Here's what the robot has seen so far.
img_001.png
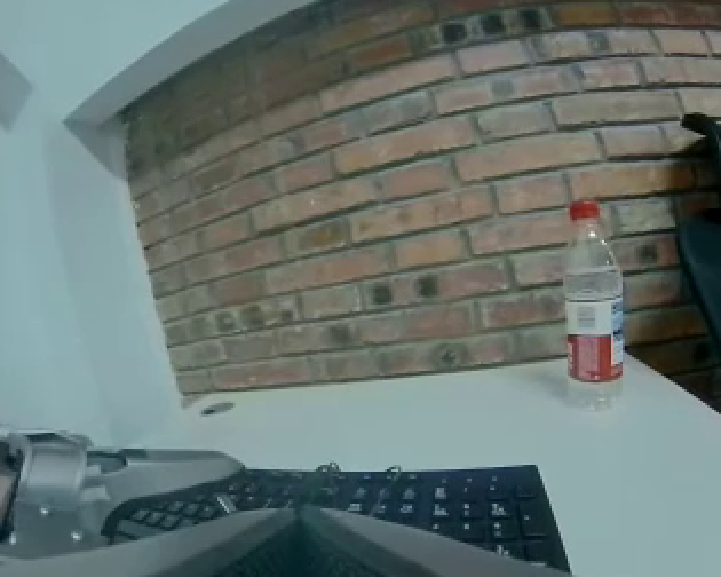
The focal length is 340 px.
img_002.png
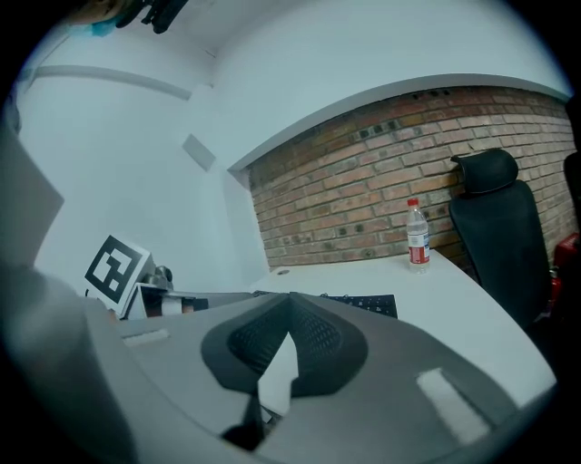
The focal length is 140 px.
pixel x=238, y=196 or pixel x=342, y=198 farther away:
Pixel x=238, y=196
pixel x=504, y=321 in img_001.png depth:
0.586 m
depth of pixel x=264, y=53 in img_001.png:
0.646 m
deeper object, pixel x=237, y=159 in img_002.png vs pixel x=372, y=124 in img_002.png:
Pixel x=237, y=159 in img_002.png
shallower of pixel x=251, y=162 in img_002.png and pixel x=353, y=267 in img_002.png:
Pixel x=353, y=267 in img_002.png
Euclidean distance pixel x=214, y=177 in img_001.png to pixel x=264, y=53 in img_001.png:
0.279 m
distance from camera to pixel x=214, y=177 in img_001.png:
0.688 m
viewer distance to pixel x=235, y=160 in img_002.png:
0.756 m
